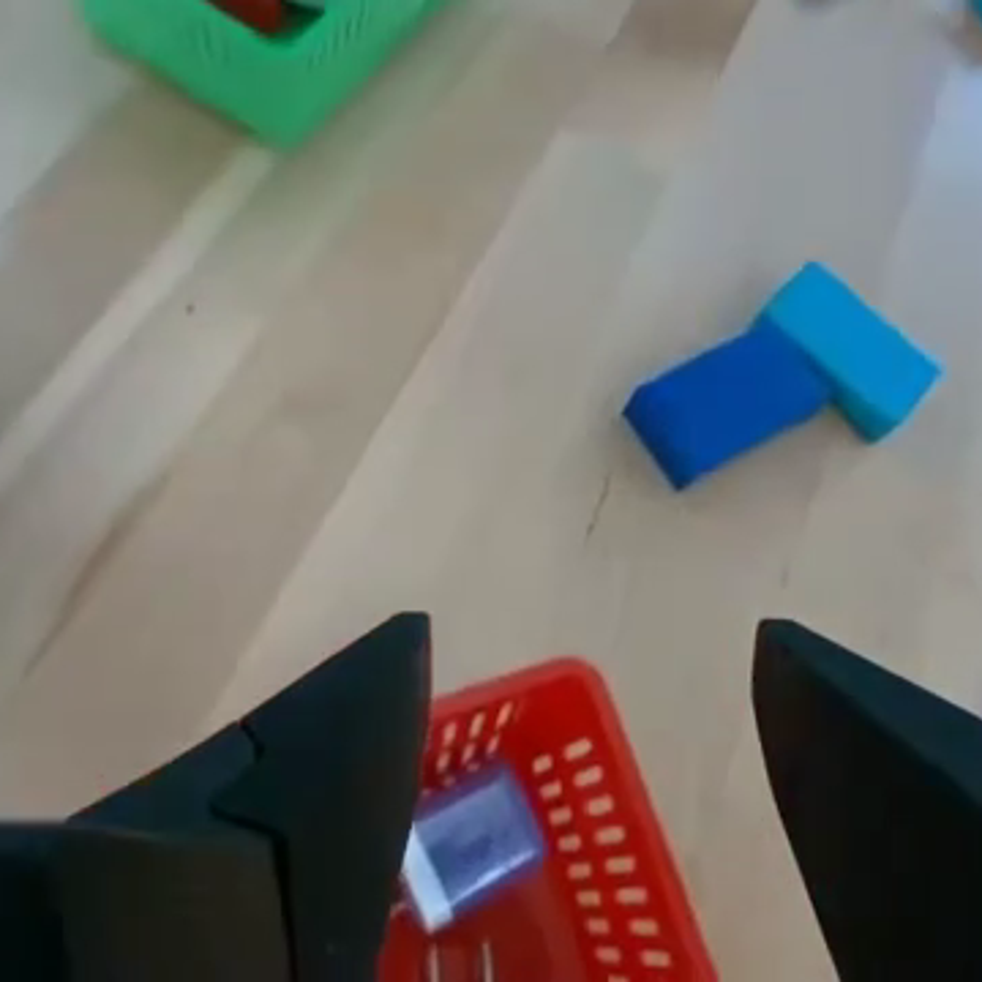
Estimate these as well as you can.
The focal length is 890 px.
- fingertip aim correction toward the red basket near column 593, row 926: right by 1.1 centimetres, down by 12.0 centimetres
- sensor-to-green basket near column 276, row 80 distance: 27.5 centimetres
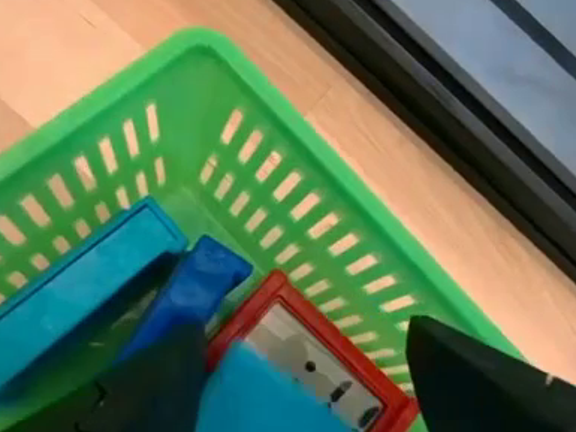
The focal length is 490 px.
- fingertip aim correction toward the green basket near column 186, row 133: left by 3.1 centimetres, up by 4.1 centimetres
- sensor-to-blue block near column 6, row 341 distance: 10.6 centimetres
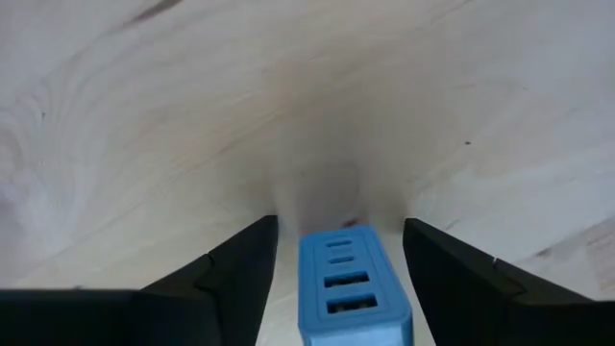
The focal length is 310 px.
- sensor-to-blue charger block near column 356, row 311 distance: 6.8 centimetres
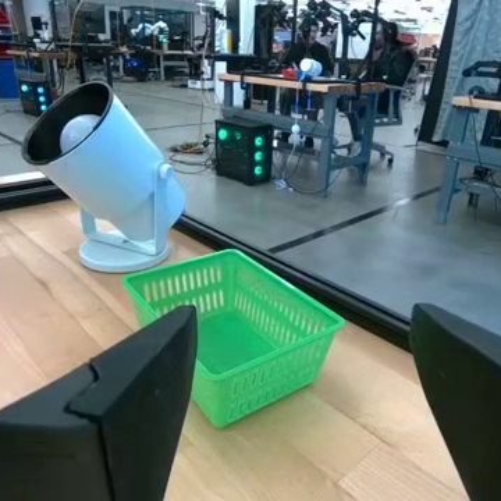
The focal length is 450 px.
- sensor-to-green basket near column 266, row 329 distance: 39.1 centimetres
